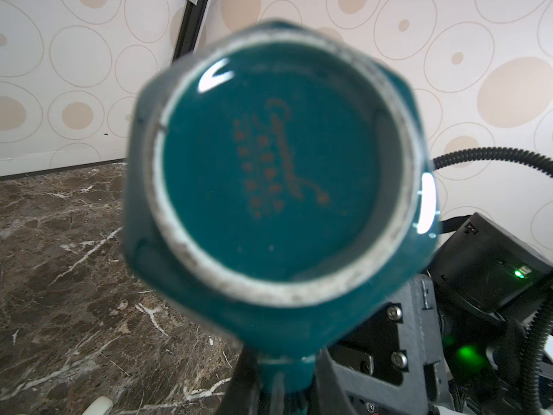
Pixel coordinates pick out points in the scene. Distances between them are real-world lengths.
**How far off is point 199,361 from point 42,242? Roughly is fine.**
305 mm

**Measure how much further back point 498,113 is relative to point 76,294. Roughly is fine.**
65 mm

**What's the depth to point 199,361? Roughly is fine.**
359 mm

